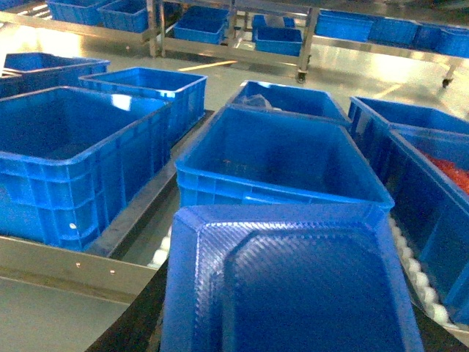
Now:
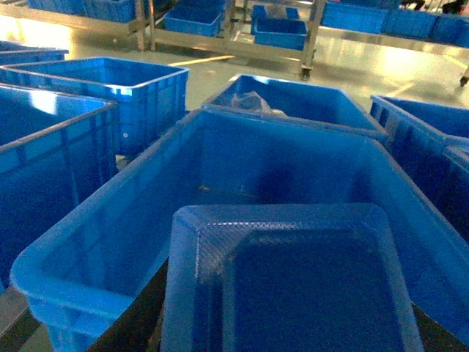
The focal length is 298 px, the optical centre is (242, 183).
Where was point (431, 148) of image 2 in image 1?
[382, 133]
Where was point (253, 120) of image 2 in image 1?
[260, 113]
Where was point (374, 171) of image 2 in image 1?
[339, 145]
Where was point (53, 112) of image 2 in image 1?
[129, 110]
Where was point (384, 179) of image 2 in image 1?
[343, 148]
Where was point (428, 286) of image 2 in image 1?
[356, 195]
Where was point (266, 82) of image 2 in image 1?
[268, 86]
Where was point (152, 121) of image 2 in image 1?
[184, 116]
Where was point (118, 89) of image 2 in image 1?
[165, 93]
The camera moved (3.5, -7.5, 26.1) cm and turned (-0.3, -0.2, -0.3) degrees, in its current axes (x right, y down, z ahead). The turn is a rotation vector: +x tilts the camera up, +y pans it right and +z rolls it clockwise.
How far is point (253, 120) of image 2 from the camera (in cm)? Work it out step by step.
In image 1: (260, 113)
Lens distortion: small
With the camera's turn undone = (260, 113) rotated by (0.3, 0.2, 0.3) degrees = (261, 111)
Disparity in y = 111 − 120 = -9 px, too small to triangulate
Estimated depth ≈ 52.6 cm
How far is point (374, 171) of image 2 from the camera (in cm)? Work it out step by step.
In image 1: (339, 145)
Lens distortion: small
With the camera's turn undone = (339, 145) rotated by (0.3, 0.2, 0.3) degrees = (340, 144)
Disparity in x = 340 − 374 = -34 px
Pixels from centre = 340 − 242 = 98 px
Depth = (focal length × move right − pixels from centre × move ahead) / disparity = (298 × 3.5 − 98 × 26.1) / (-34) = (1043 − 2557.8) / (-34) = -1514.8 / (-34) = 44.6 cm
